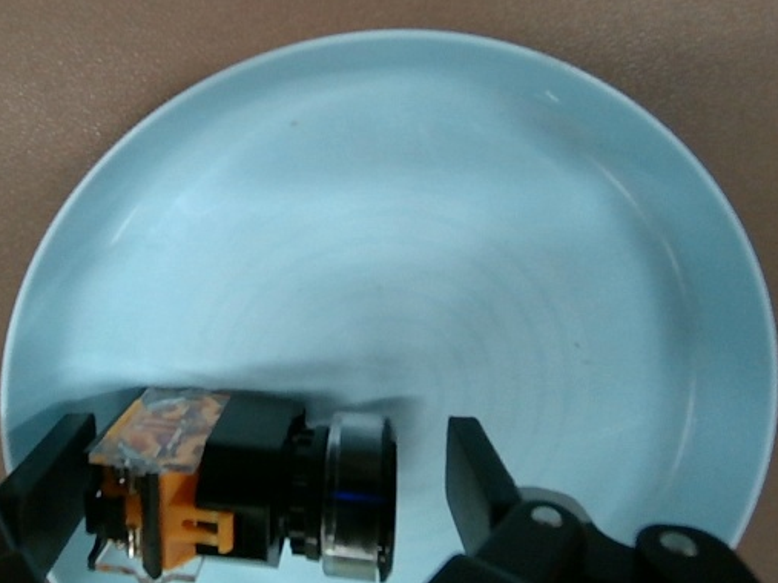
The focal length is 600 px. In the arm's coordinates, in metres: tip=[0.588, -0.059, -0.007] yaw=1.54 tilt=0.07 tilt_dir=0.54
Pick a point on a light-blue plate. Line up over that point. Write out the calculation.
Light-blue plate: pixel (418, 226)
Spot straight below the gripper: (271, 449)
Error right in the picture ≈ 0.039 m
Error up in the picture ≈ 0.063 m
Picture right, in the arm's axes = (cos(yaw), sin(yaw)) = (cos(1.54), sin(1.54)) = (0.031, 1.000)
Picture up, in the arm's axes = (-sin(yaw), cos(yaw)) = (-1.000, 0.031)
Move = error right × picture right + error up × picture up = 0.039 × (0.031, 1.000) + 0.063 × (-1.000, 0.031) = (-0.062, 0.041) m
Target = tip + move = (0.588, -0.059) + (-0.062, 0.041) = (0.526, -0.018) m
Length of the move = √((-0.062)² + 0.041²) = 0.074 m
Lined up before moving (within 0.02 m)? 0.074 ≥ 0.02, so no
